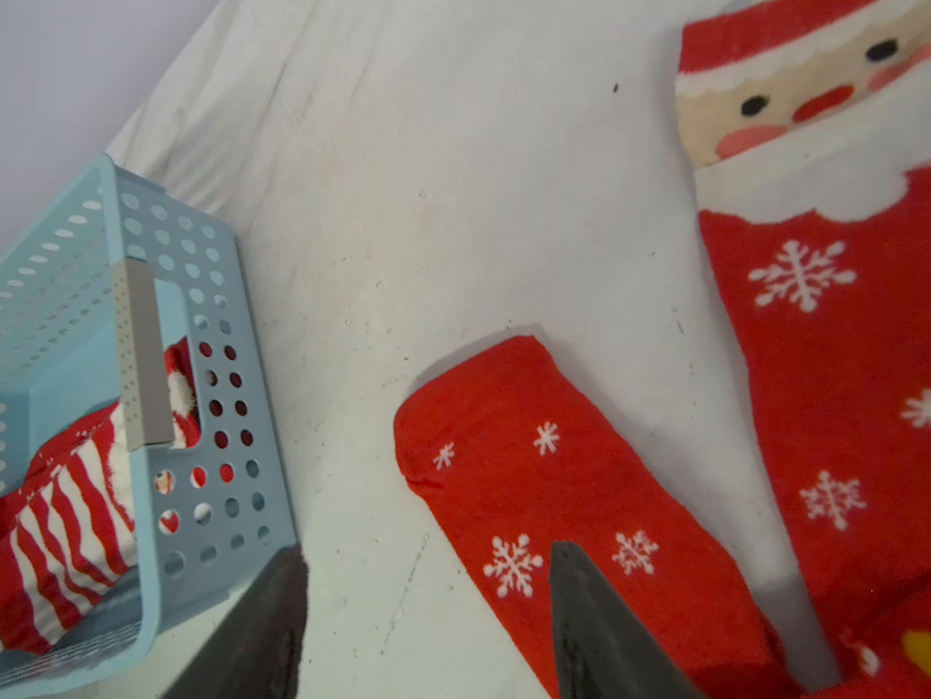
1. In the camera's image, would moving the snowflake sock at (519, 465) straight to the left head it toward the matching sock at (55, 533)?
Yes.
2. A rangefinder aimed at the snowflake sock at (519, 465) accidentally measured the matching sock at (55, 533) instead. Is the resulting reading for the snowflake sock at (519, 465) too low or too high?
Too high.
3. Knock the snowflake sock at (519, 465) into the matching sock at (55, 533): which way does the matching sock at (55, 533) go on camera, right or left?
Left.
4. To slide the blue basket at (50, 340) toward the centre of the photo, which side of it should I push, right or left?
Left.
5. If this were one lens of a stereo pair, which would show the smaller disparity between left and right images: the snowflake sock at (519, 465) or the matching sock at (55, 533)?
The matching sock.
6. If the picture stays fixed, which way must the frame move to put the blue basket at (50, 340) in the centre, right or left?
Left.
